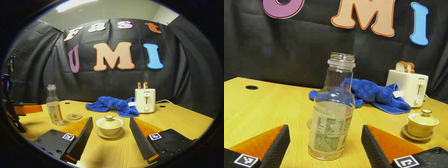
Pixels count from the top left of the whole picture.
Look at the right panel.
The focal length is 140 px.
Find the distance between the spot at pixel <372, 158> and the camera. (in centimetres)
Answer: 11.0 centimetres
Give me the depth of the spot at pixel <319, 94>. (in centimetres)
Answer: 18.5 centimetres
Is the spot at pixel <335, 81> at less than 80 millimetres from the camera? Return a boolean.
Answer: False
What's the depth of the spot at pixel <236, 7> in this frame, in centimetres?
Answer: 43.1 centimetres
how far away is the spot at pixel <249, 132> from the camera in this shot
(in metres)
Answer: 0.227 metres
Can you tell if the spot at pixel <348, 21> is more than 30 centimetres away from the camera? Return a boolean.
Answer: True
